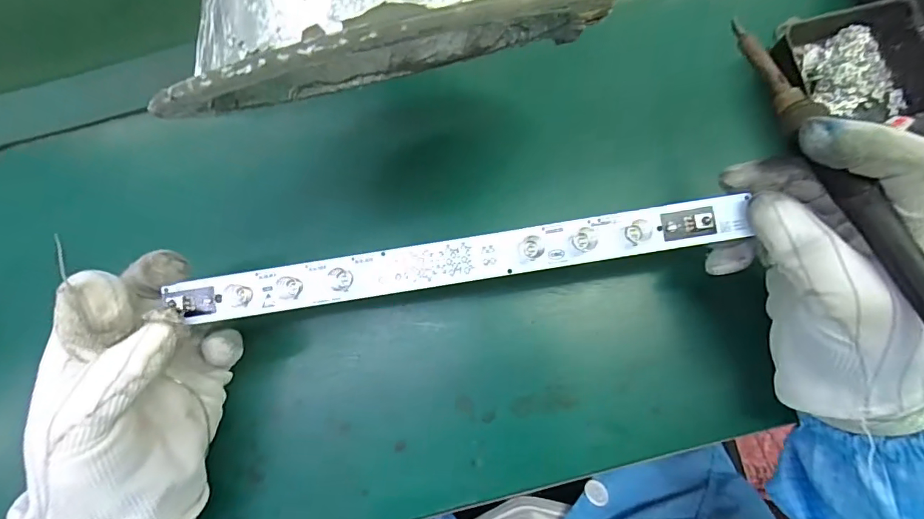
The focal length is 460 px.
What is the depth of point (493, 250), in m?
0.220
